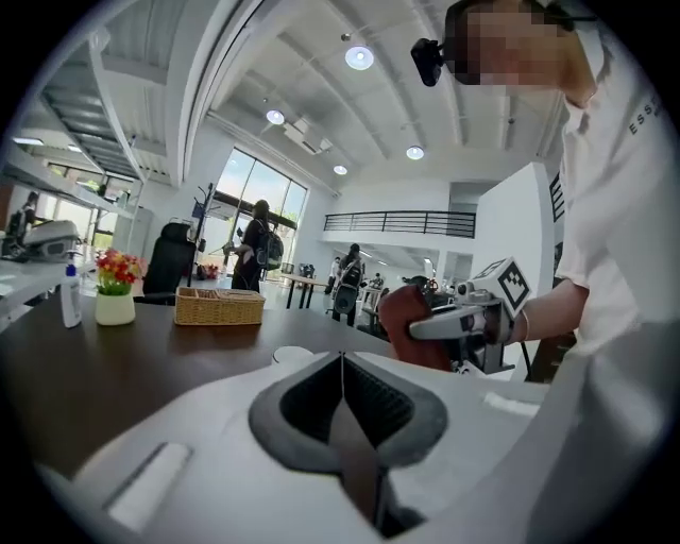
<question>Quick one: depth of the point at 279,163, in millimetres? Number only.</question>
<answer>5212</answer>
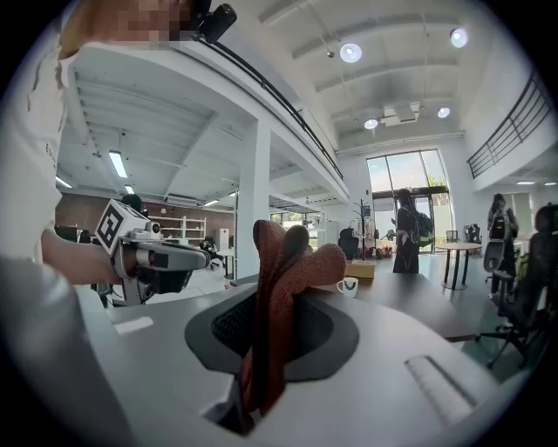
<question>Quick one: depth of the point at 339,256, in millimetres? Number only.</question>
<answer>91</answer>
